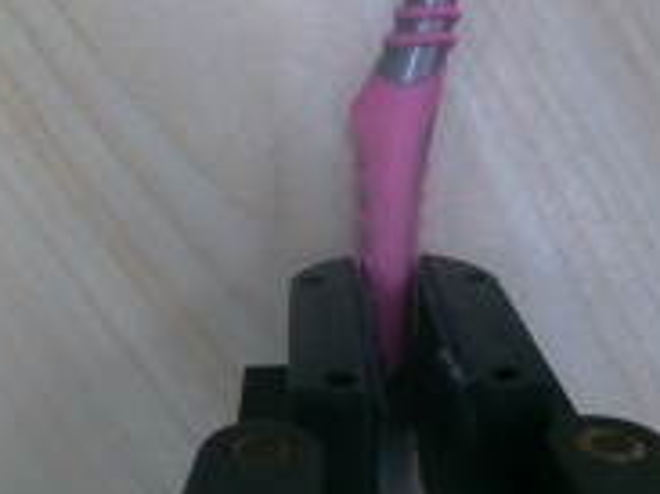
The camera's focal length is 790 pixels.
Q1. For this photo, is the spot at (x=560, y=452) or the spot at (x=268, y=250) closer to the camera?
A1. the spot at (x=560, y=452)

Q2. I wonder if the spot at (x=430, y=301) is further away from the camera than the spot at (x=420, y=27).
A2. nope

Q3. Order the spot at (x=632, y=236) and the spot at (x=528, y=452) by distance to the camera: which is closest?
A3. the spot at (x=528, y=452)

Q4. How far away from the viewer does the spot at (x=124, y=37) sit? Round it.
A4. 11 cm

